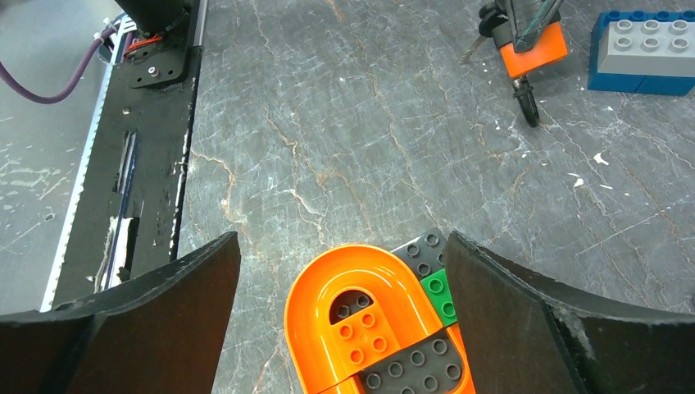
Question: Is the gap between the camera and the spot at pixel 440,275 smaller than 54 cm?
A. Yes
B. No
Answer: A

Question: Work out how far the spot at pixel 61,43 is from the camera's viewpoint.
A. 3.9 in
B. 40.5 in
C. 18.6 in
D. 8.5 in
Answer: C

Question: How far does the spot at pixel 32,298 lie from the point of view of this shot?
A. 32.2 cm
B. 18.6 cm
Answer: A

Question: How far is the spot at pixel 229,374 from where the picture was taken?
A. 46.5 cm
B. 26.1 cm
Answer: B

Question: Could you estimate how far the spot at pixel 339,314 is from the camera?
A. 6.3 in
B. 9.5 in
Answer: B

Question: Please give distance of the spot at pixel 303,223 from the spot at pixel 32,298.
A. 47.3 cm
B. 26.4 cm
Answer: B

